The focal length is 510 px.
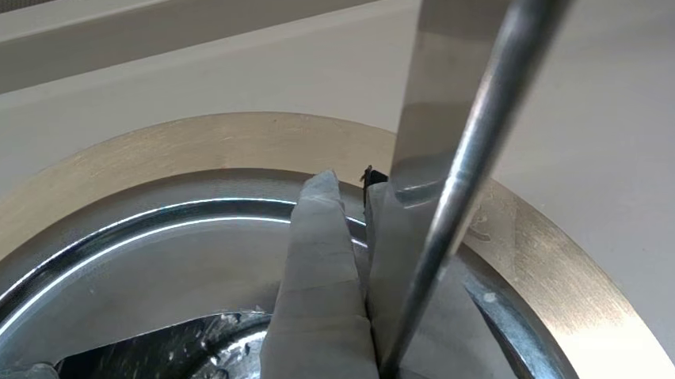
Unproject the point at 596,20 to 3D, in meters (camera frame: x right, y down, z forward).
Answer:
(0.111, -0.072, 0.227)

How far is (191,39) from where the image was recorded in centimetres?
22.1

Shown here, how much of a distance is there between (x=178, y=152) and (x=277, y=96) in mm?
48

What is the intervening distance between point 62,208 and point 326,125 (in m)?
0.10

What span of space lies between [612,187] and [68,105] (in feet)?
0.73

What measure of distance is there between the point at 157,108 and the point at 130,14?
0.04 meters

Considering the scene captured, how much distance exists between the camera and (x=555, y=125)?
20.8 centimetres

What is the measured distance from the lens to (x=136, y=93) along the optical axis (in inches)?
8.56

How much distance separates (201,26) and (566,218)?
0.17 m

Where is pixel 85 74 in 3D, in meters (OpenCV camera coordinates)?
(-0.111, -0.050, 0.221)

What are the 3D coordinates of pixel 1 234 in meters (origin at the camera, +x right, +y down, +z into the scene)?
(-0.125, 0.017, 0.182)

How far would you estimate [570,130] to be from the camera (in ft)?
0.68

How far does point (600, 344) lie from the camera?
0.17 m

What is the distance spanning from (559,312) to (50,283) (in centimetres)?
17.9

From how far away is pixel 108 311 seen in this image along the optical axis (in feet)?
0.58

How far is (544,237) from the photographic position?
0.599 ft

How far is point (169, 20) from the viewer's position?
21.0 cm

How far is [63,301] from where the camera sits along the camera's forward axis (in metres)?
0.18
